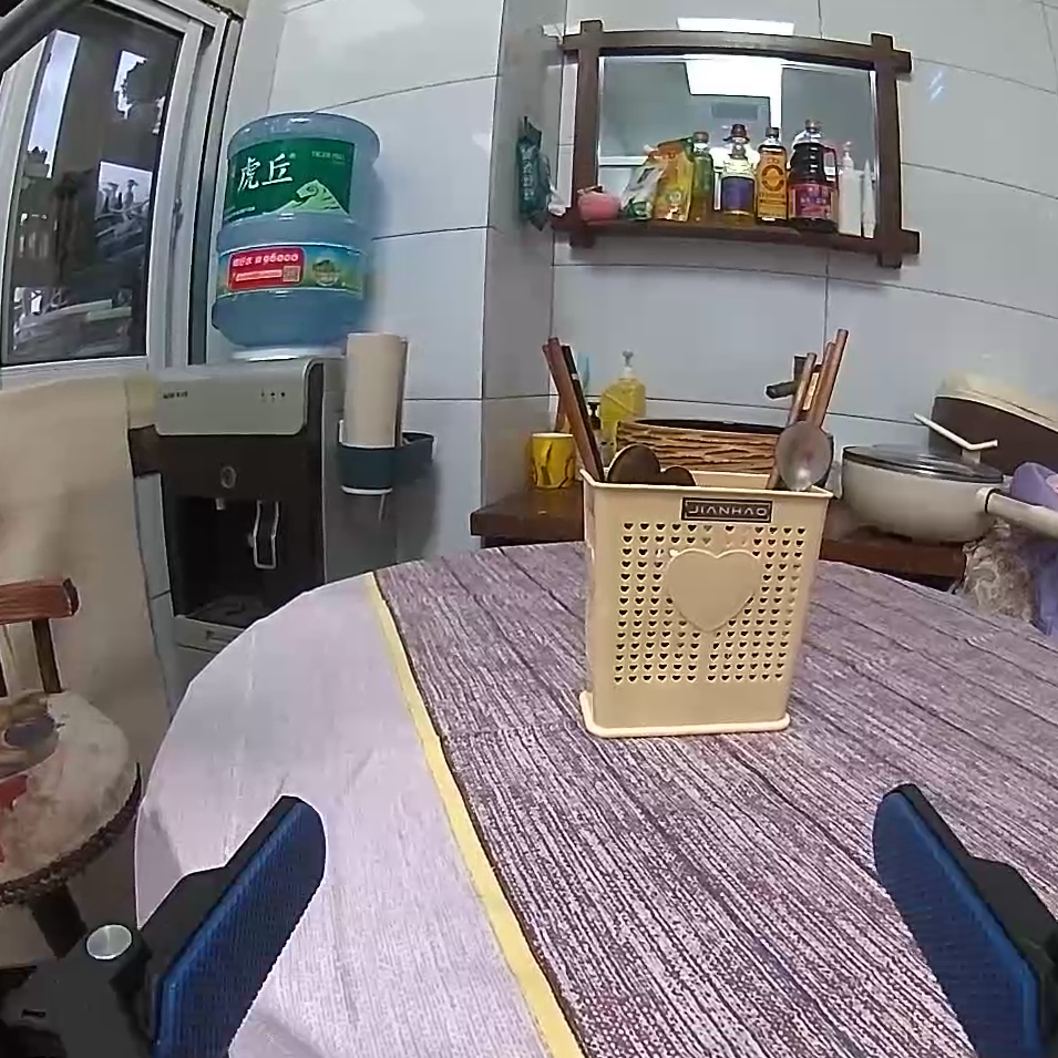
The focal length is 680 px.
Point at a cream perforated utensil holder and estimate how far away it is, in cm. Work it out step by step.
Location: (702, 574)
Edge pixels: (587, 603), (807, 605)
Size in the image = √((807 - 587)² + (605 - 603)²) = 220 px
Physical size ≈ 13.3 cm
Depth = focal length · physical size / size in the image = 680 · 13.3 / 220 = 41.1 cm
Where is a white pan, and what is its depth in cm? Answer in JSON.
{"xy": [900, 490], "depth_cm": 94.4}
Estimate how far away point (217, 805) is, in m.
0.304
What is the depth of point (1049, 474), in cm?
92.0
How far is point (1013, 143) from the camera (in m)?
1.052
